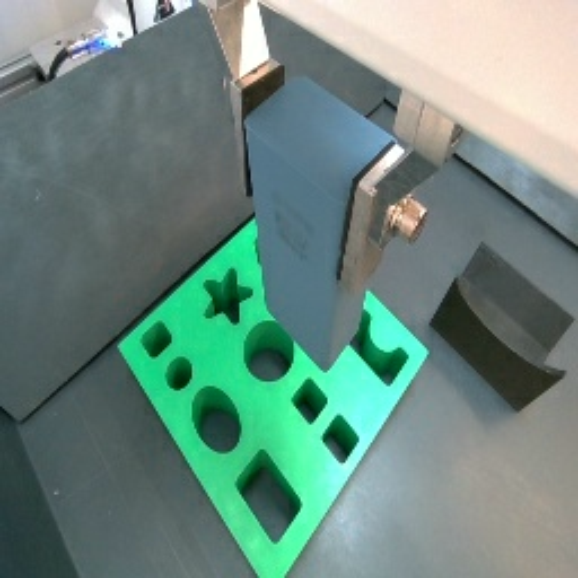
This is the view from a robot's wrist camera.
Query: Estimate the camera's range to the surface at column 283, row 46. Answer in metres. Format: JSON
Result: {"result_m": 0.46}
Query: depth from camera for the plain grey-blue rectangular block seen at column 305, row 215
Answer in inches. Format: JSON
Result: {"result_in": 5}
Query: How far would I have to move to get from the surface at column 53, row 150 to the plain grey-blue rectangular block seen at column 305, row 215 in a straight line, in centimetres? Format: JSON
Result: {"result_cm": 34}
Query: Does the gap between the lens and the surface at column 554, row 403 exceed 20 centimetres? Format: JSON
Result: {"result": true}
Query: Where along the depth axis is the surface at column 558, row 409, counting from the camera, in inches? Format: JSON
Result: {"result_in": 16}
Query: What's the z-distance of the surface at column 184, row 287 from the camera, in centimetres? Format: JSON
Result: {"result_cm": 39}
